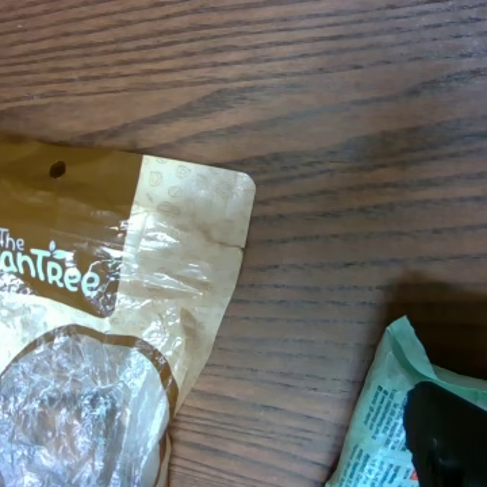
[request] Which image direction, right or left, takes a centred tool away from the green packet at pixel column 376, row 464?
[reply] left
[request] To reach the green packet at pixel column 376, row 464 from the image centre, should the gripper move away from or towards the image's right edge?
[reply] towards
